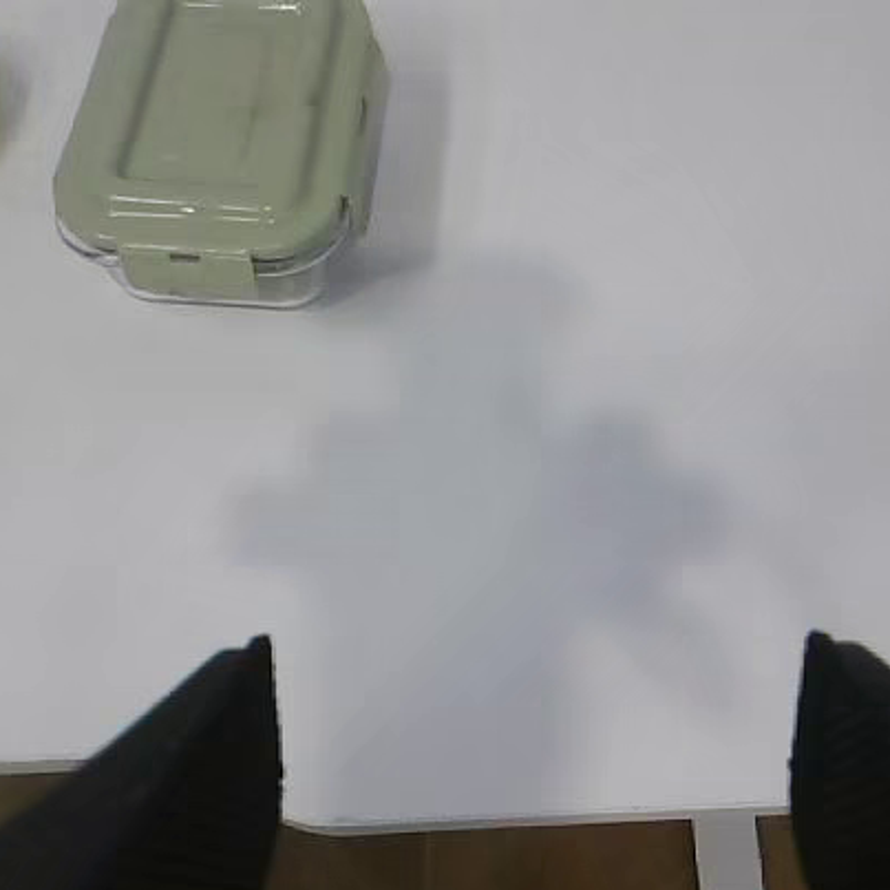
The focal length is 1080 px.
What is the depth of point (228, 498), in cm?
38.9
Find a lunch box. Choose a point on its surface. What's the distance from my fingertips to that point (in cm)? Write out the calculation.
Where the fingertips would meet: pixel (535, 716), depth ≈ 12.1 cm
Lunch box: pixel (226, 144), depth ≈ 38.8 cm
Ahead = object depth - fingertip depth = 38.8 - 12.1 = 26.7 cm
Right of the fingertips ≈ -11.3 cm
Down from the fingertips ≈ -14.8 cm
Total distance = √(ahead² + right² + down²) = √(26.7² + (-11.3)² + (-14.8)²) = 32.6 cm
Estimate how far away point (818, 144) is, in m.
0.475
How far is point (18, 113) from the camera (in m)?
0.470
